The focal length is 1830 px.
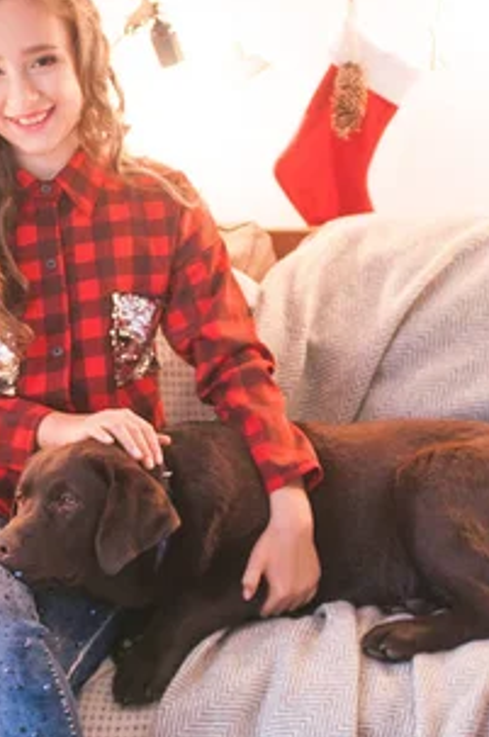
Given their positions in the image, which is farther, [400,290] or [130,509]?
[400,290]

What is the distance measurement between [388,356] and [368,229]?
0.85ft

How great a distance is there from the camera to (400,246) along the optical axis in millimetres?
2966

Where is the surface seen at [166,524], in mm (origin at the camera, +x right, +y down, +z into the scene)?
(-97, 193, 2265)

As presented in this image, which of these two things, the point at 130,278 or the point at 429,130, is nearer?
the point at 130,278

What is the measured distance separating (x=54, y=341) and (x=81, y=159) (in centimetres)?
26

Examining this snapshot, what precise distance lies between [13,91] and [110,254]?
26 cm

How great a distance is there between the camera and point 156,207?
8.43ft

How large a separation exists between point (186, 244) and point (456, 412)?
1.71ft

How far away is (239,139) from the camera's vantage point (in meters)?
3.65

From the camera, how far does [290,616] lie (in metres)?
2.45

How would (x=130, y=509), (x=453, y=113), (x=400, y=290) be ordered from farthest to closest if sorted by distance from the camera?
(x=453, y=113), (x=400, y=290), (x=130, y=509)

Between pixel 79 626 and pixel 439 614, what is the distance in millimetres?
478

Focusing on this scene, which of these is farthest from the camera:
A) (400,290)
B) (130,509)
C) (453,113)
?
(453,113)

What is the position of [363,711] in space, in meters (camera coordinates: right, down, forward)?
(0.15, 0.43, 2.27)

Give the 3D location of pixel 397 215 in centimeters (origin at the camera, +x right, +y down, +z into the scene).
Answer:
(27, -27, 327)

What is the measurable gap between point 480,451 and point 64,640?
0.62 m

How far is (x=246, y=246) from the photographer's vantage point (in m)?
3.19

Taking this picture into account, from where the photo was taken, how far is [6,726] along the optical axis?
211cm

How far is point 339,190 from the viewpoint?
346 cm

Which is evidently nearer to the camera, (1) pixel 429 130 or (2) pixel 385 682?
(2) pixel 385 682

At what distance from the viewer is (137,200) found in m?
2.56

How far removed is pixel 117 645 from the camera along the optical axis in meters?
2.43
